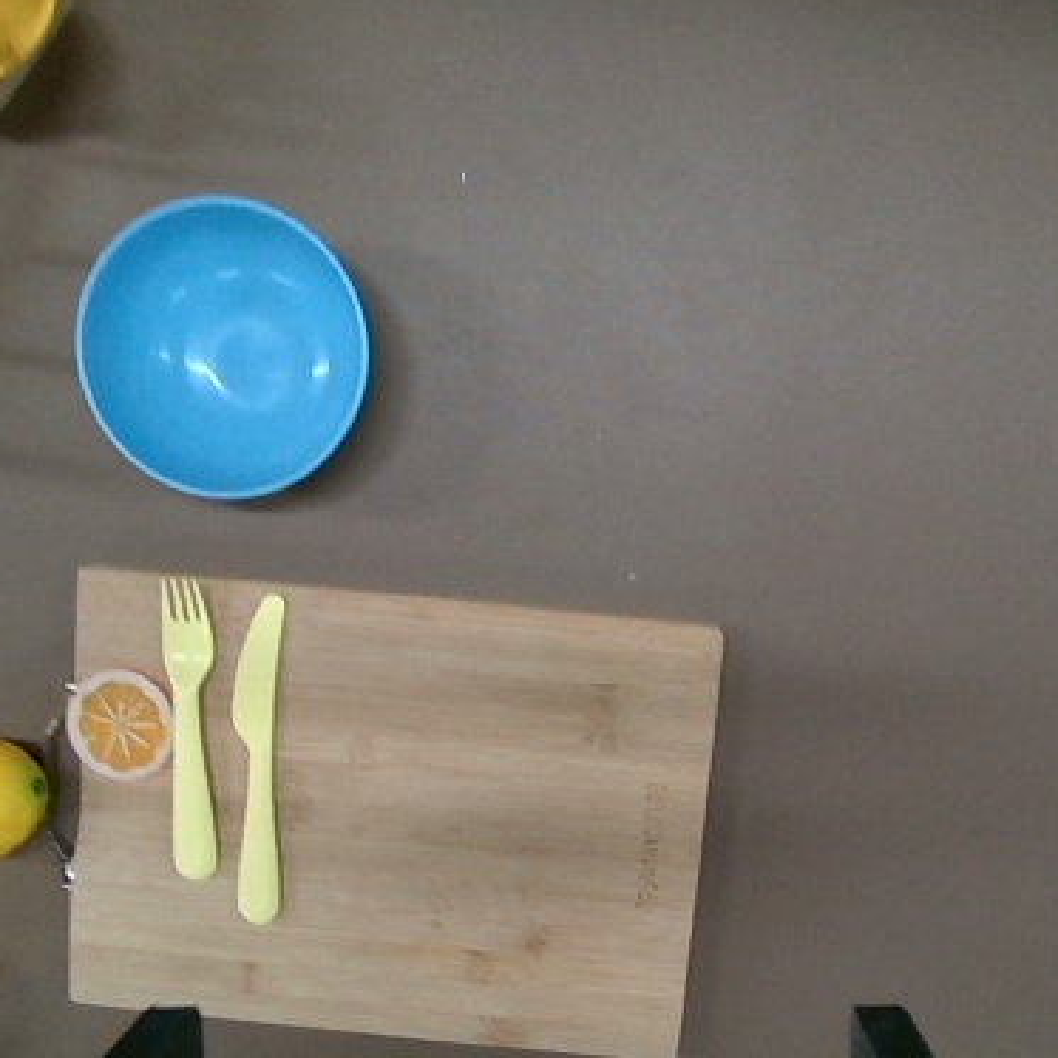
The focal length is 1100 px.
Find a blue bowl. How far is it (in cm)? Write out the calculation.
Pixel: (222, 336)
Edges: (221, 197), (221, 497)
Span in the image = 497 - 197 = 300 px
True span: about 13.6 cm
Distance = focal length * true span / span in the image = 1100 * 13.6 / 300 = 49.9 cm
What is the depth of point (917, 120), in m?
0.53
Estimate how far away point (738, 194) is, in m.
0.54
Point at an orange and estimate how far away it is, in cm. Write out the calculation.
Pixel: (120, 716)
Edges: (119, 670), (119, 778)
Span in the image = 778 - 670 = 108 px
True span: about 5.6 cm
Distance = focal length * true span / span in the image = 1100 * 5.6 / 108 = 57.0 cm
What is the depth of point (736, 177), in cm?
53.4
